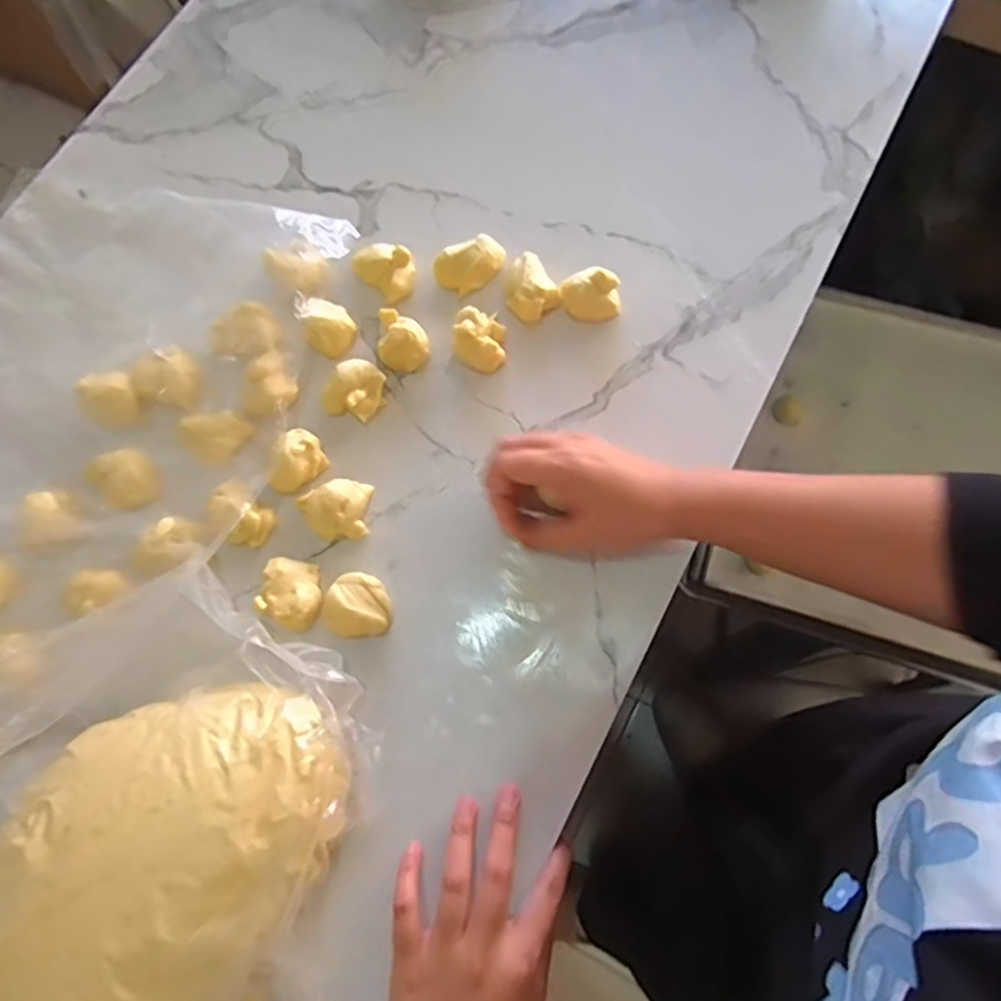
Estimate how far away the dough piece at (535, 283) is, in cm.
48.7
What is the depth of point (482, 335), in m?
0.46
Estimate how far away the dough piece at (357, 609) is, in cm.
42.3
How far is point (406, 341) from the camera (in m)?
0.46
